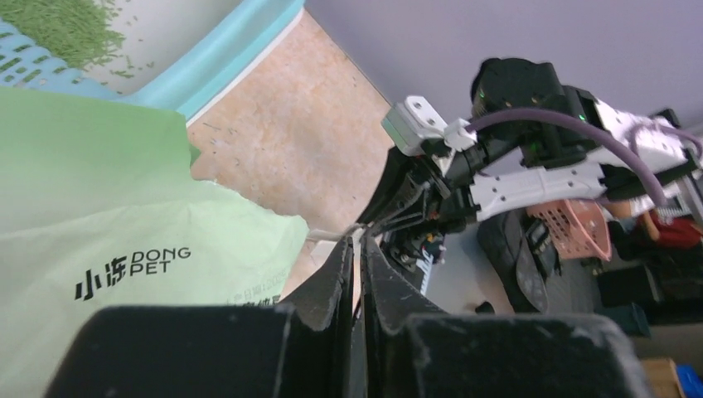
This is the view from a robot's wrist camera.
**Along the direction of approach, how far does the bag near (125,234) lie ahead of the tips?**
Roughly 3 cm ahead of the tips.

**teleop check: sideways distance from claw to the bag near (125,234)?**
13 cm left.

